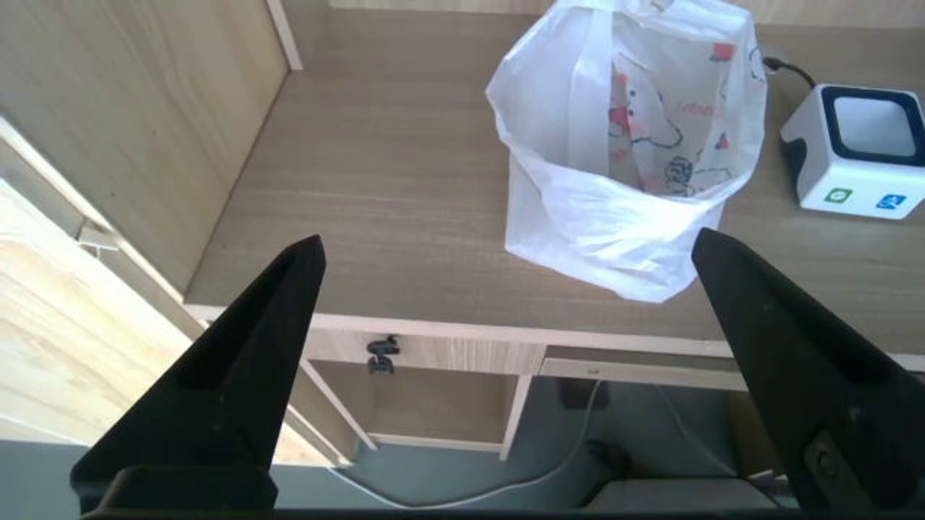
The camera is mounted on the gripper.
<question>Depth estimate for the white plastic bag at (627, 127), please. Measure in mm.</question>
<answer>492 millimetres</answer>
